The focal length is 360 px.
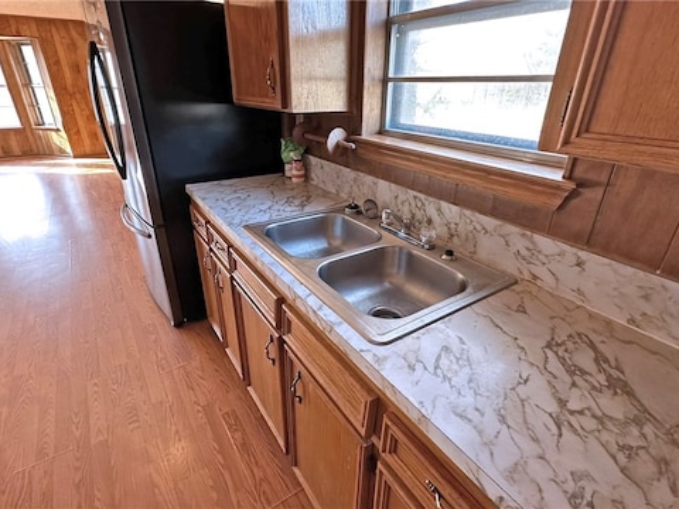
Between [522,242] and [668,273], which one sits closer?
[668,273]

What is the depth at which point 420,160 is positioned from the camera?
124 centimetres

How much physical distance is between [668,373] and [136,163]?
6.81 ft

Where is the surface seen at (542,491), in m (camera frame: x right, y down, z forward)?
(0.28, 0.32, 0.49)

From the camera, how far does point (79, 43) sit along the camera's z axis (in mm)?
6085

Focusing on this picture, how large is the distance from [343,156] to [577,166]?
101 cm

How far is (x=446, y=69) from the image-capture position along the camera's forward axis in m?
1.29

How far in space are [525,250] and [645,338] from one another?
0.32 meters

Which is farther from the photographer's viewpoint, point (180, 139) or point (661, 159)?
point (180, 139)

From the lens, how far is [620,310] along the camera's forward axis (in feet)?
2.75

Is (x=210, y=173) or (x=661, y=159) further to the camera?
(x=210, y=173)

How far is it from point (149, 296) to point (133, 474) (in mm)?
1395

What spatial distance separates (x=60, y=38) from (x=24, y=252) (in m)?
4.87

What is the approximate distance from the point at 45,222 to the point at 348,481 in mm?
4343

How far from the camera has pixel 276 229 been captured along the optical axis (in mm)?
1426

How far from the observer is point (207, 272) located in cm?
188

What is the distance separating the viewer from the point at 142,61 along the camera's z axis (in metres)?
1.59

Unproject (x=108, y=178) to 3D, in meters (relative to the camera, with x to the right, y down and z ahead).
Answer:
(-3.52, -1.15, 5.47)

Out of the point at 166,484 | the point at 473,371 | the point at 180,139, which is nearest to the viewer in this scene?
the point at 473,371

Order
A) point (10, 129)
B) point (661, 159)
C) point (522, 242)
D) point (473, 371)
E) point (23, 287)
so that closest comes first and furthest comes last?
point (661, 159) → point (473, 371) → point (522, 242) → point (23, 287) → point (10, 129)

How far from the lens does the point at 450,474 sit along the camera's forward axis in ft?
1.97

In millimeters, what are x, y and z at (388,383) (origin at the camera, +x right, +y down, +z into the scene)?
(91, 241, 671)

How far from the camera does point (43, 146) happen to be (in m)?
6.64
